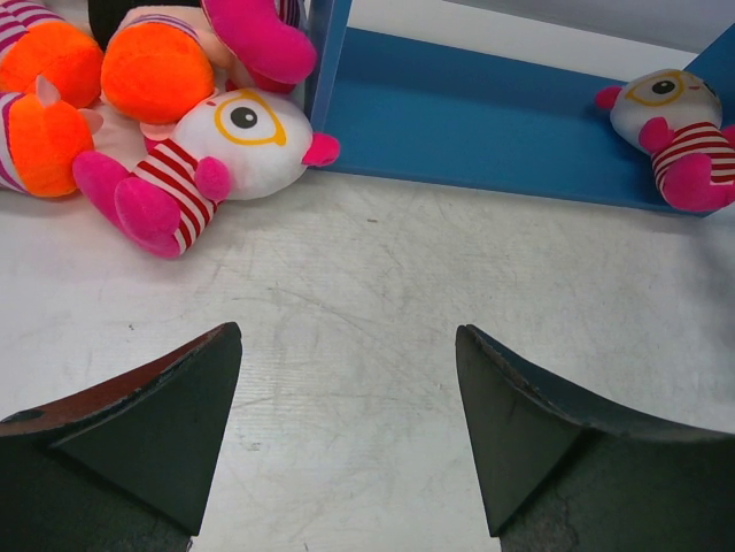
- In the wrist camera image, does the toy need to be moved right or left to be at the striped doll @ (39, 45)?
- Left.
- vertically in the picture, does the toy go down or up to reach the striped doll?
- Up.
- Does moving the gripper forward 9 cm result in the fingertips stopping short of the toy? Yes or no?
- Yes.
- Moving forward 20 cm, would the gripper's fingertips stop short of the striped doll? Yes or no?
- Yes.
